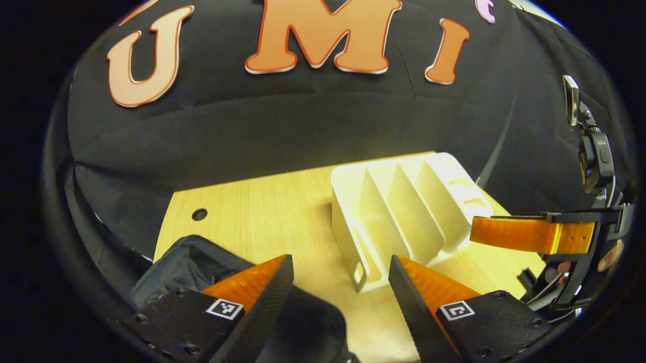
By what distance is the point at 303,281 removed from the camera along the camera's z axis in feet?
1.233

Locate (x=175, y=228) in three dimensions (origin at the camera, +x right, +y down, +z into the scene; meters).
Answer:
(-0.458, 0.161, 0.477)

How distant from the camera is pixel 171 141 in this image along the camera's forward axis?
18.26 inches

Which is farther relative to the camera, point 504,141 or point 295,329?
point 504,141

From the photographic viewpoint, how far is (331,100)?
1.689 ft

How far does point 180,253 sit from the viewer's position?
34.4cm

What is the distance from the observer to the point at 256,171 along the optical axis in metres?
0.654

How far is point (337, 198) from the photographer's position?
1.156 ft

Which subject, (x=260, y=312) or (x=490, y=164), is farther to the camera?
(x=490, y=164)

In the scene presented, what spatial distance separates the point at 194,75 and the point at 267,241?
1.692ft

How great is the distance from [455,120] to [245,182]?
88.5 centimetres

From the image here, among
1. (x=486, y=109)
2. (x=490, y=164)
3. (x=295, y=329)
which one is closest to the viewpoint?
(x=295, y=329)

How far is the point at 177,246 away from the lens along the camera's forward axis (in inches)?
14.13

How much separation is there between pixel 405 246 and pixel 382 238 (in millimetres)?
98

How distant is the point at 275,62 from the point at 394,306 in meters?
0.672

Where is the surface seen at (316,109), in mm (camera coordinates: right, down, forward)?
(-22, -229, 528)

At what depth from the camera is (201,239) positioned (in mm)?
400
